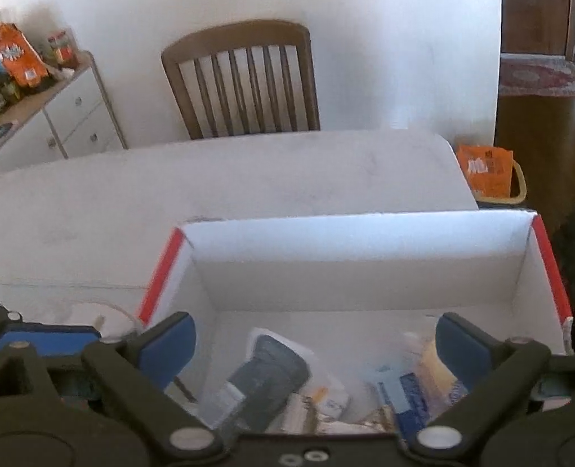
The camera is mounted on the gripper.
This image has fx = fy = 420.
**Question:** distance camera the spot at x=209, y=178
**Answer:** 57.0 cm.

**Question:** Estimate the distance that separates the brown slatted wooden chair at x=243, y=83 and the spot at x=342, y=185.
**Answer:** 86.1 cm.

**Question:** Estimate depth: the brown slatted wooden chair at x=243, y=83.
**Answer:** 123.8 cm.

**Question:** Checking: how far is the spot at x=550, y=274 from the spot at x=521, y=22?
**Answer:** 287.3 cm.

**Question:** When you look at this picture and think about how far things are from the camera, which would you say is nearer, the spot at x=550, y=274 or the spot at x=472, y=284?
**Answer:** The spot at x=550, y=274.

